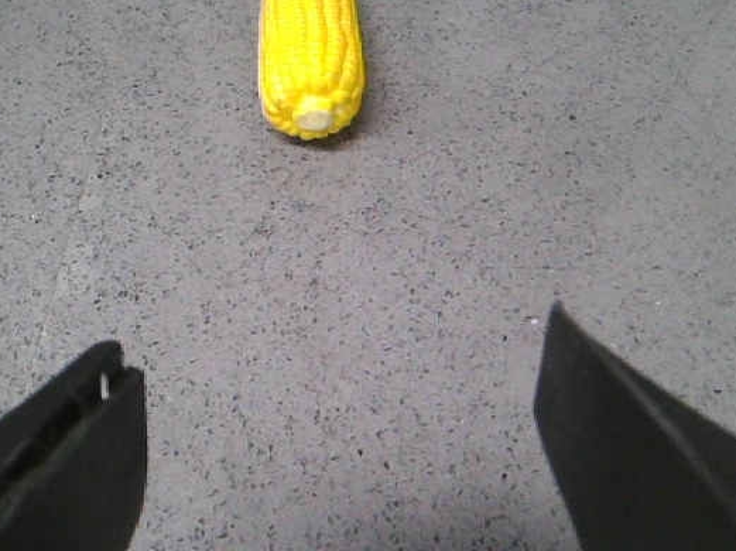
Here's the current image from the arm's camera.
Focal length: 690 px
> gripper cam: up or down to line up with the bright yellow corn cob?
up
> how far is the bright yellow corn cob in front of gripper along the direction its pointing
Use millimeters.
231
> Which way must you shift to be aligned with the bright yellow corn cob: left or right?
left
